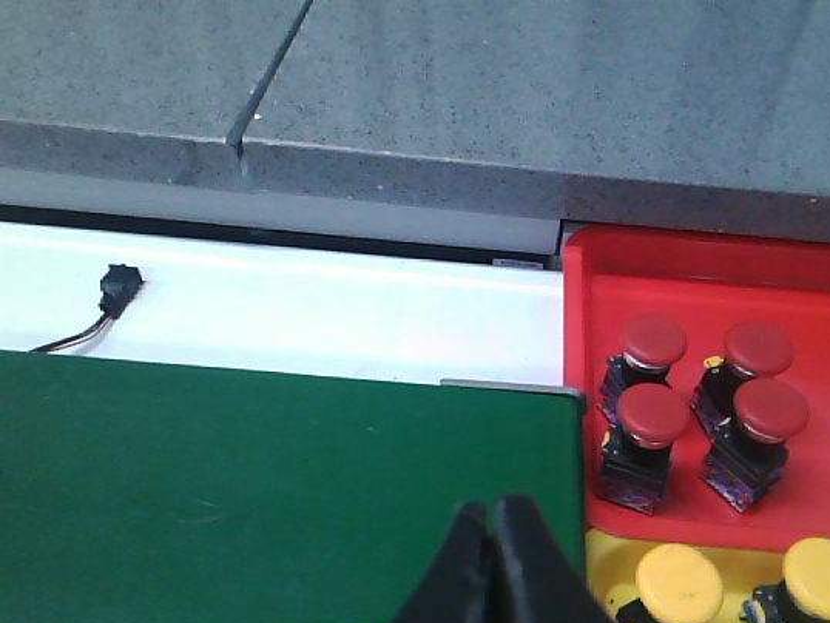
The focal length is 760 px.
Suppose the red button at (653, 415) gets flicked horizontally so it leaves the picture as soon as possible. Does it go left or right? Answer: right
When adding a border on one side to centre the red button at (653, 415), which side is left without a border, right or left? Answer: left
If you index the photo as a matrix with rows counted from the top, does the yellow button at (681, 585) sit in a later row than the red button at (653, 415)? Answer: yes
